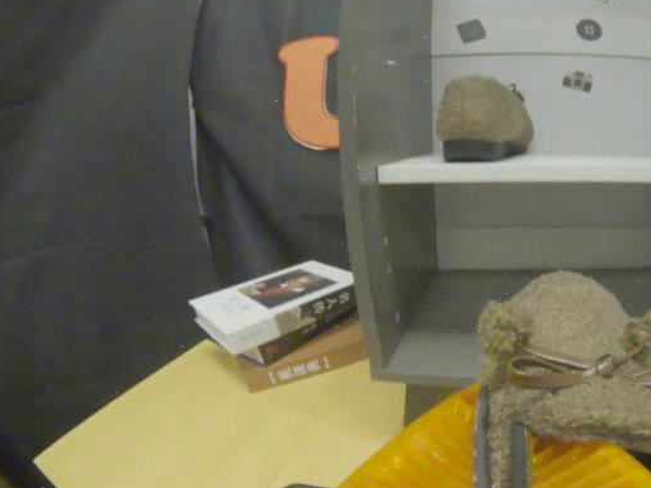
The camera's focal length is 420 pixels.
Query: quick check: the point at x=293, y=308 or the point at x=420, y=154 closer to cam?
Result: point at x=420, y=154
Query: Checking: how far is the point at x=350, y=183 from my camera right now? Use millimetres. Roughly is fine. Digits only.
Result: 327
Query: How far away does the point at x=404, y=123 sit from the point where this was shot? Use millimetres. Roughly is fine. Digits only.
Result: 431
Query: Checking: how far is the point at x=427, y=372 from my camera right now? Use millimetres. Roughly is fine. Digits only.
Result: 337
